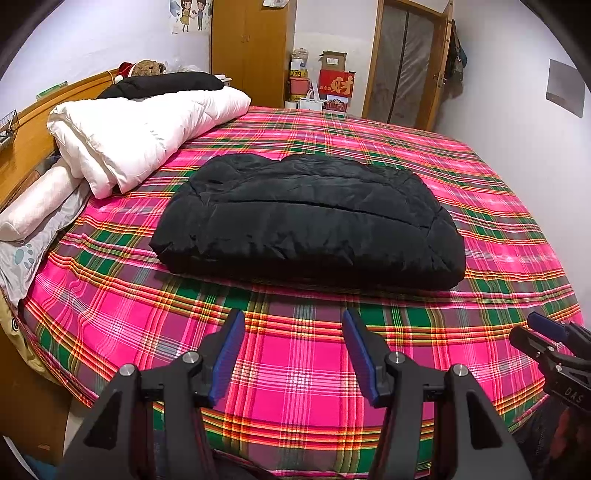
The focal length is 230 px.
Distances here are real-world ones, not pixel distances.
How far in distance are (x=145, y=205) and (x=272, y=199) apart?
14.44 inches

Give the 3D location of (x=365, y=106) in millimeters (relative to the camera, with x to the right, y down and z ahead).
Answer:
(921, -1827, 2283)

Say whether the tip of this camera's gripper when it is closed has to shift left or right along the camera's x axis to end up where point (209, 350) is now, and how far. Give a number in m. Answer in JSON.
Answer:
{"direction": "left", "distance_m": 0.033}

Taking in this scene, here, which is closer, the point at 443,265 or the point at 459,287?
the point at 443,265

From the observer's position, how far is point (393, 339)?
27.7 centimetres

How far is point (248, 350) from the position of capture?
0.262 metres

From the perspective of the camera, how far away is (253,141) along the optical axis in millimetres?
732

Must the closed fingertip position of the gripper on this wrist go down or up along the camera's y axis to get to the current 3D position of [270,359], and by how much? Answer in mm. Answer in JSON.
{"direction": "down", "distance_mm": 96}

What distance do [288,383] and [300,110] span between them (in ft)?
4.347

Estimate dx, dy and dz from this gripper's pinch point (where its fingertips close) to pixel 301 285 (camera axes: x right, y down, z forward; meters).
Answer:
(0.014, 0.013, 0.202)

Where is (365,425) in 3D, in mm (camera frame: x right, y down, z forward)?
(87, 202, 199)

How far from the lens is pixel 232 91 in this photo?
0.871 meters

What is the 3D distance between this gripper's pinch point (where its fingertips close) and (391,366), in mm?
71

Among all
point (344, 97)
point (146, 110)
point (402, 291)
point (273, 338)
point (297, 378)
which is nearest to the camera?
point (297, 378)

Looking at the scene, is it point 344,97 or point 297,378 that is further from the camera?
point 344,97

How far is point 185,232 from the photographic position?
28.5cm

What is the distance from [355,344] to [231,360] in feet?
0.181

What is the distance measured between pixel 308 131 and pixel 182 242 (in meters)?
0.775

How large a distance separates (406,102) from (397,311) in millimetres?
3253

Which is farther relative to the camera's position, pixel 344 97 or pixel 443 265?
pixel 344 97

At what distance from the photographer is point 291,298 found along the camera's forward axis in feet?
1.043

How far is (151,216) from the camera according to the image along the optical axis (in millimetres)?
424

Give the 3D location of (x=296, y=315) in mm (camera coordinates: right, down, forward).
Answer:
(6, 84, 301)

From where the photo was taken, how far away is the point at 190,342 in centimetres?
25.7

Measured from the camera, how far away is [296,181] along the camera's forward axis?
0.316 m

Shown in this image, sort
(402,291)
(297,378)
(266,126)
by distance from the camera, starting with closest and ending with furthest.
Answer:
1. (297,378)
2. (402,291)
3. (266,126)

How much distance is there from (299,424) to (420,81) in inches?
138.69
